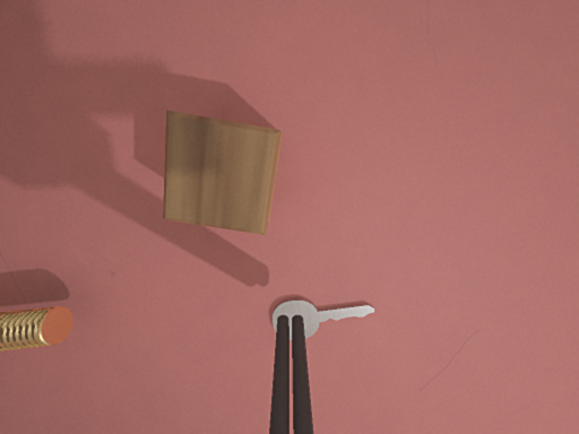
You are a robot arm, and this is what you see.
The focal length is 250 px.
distance between the key @ <314, 313> and the point at <115, 111> = 12.5 cm
camera range to the cube @ <219, 172> = 7.7 cm
the key @ <314, 313> camera depth = 12.6 cm
the point at <14, 263> depth estimate = 12.1 cm
distance camera to the point at <115, 111> = 10.3 cm
farther from lens, the point at <499, 407> or the point at <356, 74> = the point at <499, 407>
the point at <256, 407>/the point at <523, 118> farther from lens = the point at <256, 407>
lens-to-point at <517, 295> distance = 12.7 cm
